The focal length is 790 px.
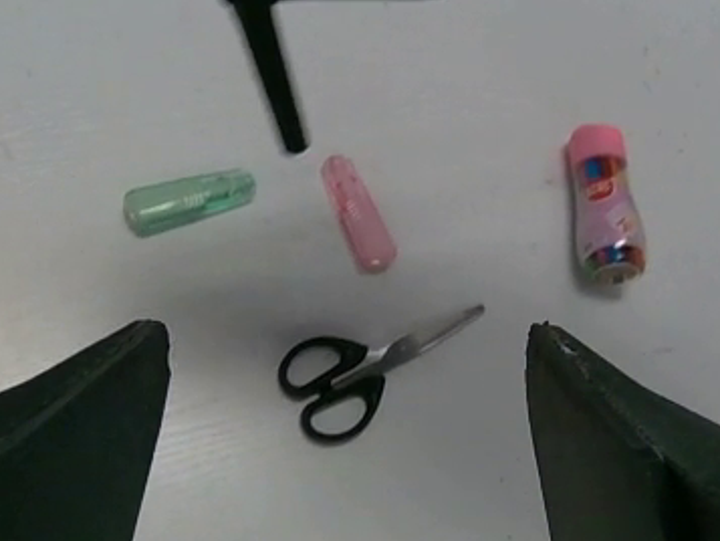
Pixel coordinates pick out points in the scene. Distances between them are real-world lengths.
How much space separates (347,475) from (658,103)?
446mm

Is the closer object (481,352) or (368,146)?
(481,352)

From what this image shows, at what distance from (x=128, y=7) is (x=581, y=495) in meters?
0.529

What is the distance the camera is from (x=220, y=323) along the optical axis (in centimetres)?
48.3

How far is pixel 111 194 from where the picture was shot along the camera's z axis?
49.3cm

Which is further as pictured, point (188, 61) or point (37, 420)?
point (188, 61)

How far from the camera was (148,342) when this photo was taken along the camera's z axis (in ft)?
0.462

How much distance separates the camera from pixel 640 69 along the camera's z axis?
2.327ft

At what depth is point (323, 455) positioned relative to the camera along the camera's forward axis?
1.548ft

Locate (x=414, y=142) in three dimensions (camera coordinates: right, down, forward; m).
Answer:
(0.041, -0.096, 0.588)

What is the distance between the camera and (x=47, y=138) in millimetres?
493

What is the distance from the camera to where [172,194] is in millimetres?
499

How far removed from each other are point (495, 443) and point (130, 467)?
410 millimetres

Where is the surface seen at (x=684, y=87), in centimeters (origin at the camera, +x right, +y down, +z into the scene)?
(30.0, -16.9, 72.0)

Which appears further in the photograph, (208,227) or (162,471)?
(208,227)

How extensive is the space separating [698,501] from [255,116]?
509 mm

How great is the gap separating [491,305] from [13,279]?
30.7cm

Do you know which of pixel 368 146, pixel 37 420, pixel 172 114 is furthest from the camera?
pixel 368 146

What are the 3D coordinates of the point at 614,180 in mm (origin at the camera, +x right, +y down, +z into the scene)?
(190, -67, 587)

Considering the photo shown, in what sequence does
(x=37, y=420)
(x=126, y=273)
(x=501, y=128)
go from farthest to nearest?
1. (x=501, y=128)
2. (x=126, y=273)
3. (x=37, y=420)

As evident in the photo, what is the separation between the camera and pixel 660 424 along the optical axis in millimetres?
94

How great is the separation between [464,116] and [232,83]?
0.183m

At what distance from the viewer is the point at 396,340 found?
20.40 inches
